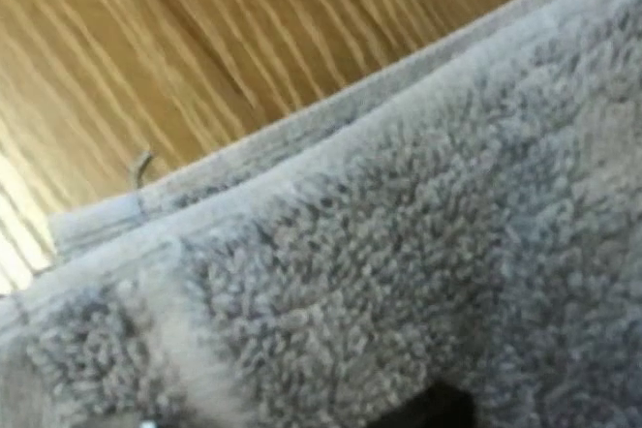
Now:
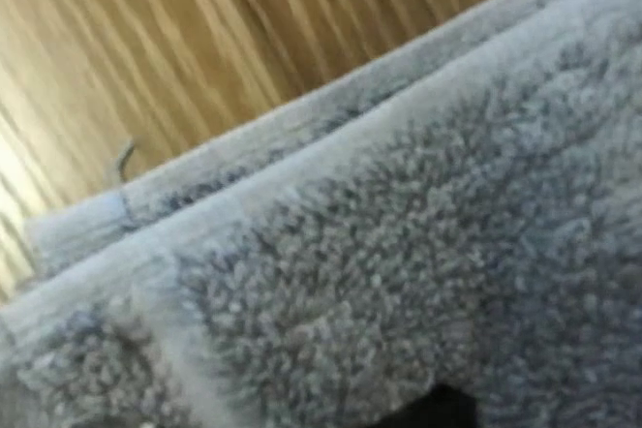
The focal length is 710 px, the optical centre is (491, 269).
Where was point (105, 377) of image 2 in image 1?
moved
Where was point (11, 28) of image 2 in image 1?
out of view
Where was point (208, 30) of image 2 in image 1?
out of view
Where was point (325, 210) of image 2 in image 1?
moved
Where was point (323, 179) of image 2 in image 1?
moved
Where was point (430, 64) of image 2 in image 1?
moved
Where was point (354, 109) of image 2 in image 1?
moved
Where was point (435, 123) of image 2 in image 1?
moved
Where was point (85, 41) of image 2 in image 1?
out of view
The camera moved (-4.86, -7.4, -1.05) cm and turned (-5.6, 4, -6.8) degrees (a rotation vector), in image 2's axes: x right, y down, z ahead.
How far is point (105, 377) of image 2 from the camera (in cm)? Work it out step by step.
Match in image 1: it moved, so can't triangulate
Depth: about 11.7 cm
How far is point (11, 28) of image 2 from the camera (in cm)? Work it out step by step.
Match in image 1: out of view, so can't triangulate
Depth: about 11.9 cm
